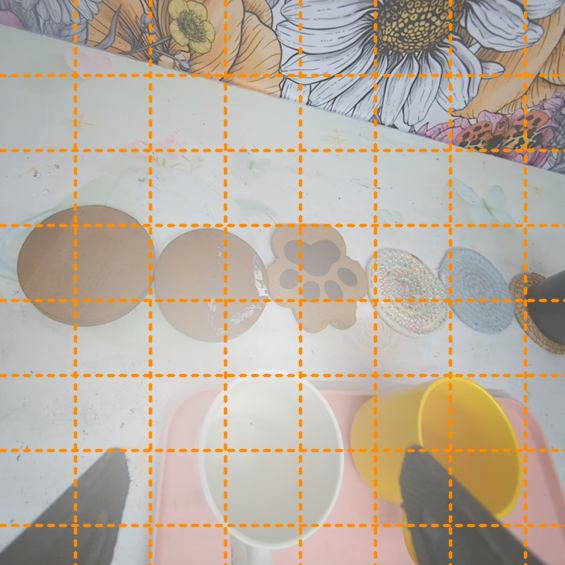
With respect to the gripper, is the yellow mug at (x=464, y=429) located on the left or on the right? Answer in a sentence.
For the yellow mug at (x=464, y=429), it's right.

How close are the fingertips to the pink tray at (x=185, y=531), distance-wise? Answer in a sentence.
It's 19.1 centimetres.

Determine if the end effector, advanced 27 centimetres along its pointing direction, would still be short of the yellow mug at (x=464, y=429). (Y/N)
N.

